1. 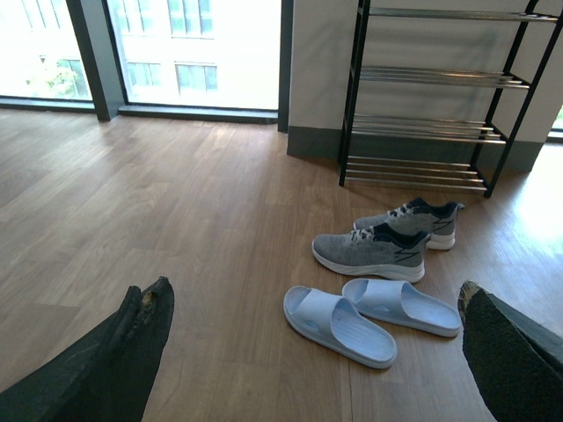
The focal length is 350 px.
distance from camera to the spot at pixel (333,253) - 80.9 cm.
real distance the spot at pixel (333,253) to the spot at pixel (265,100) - 130.7 cm.
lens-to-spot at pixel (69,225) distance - 94.3 cm.
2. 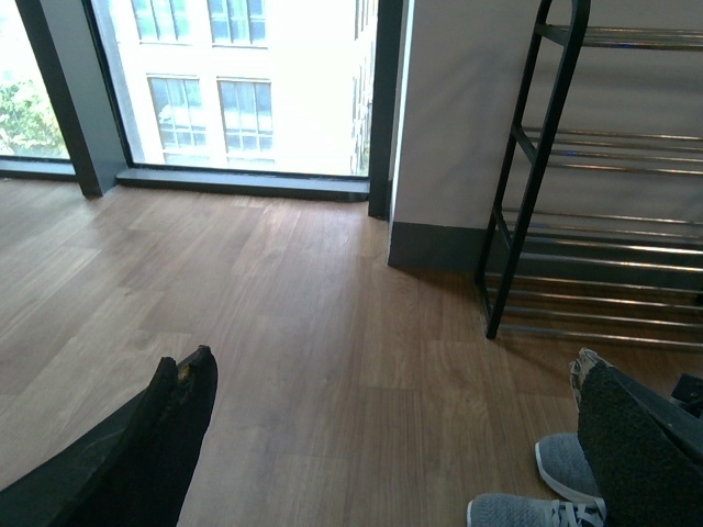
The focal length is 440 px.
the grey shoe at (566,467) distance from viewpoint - 58.9 cm.
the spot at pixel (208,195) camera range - 138.8 cm.
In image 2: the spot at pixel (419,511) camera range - 57.6 cm.
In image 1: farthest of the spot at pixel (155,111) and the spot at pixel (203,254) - The spot at pixel (155,111).
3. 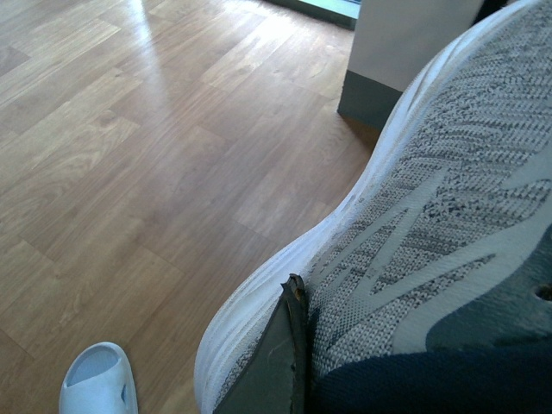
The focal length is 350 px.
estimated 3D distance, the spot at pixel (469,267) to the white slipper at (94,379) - 53.8 cm.
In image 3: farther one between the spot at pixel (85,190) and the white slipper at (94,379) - The spot at pixel (85,190).
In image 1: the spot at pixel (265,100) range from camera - 188.7 cm.
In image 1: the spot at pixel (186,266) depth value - 81.4 cm.
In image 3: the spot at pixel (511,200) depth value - 7.4 cm.
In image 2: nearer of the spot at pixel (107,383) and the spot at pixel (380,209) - The spot at pixel (107,383).
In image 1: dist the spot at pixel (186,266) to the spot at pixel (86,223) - 35.4 cm.
